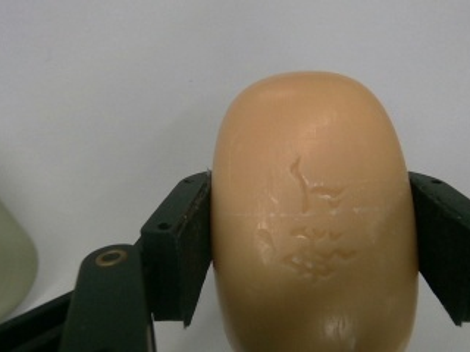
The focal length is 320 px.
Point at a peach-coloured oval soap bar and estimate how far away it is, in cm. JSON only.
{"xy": [315, 250], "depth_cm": 7.4}
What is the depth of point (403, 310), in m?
0.08
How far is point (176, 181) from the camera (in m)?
0.16
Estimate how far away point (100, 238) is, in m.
0.15
